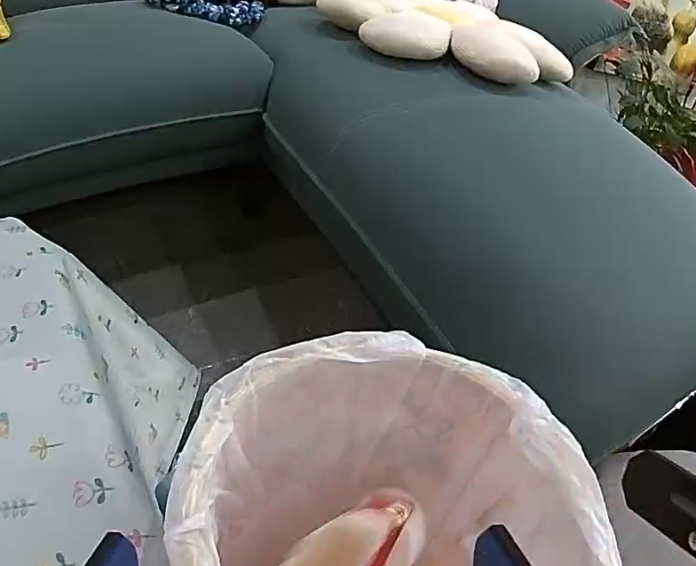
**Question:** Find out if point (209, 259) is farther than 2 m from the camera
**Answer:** no

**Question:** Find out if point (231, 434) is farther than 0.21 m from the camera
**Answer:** yes

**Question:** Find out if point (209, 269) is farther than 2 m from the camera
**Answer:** no

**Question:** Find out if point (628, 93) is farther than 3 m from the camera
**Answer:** no

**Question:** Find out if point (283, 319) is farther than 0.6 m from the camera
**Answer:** yes

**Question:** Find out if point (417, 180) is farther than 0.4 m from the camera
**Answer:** yes

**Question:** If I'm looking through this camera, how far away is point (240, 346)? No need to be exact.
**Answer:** 0.91 m

